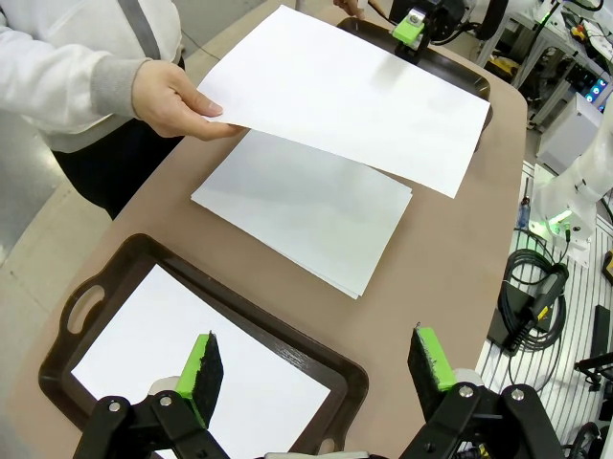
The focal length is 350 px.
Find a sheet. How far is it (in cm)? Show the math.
Location: (318, 206)
Edge pixels: (231, 154), (385, 245)
Apparent size = √((385 - 231)² + (245 - 154)²) = 179 px
True size ≈ 29.1 cm
Distance from the camera = focal length · true size / apparent size = 350 · 29.1 / 179 = 56.9 cm
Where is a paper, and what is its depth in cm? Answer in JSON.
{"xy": [303, 81], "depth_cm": 38.4}
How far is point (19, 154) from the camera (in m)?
1.513
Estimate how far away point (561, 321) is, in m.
0.634
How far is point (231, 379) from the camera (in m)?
0.412
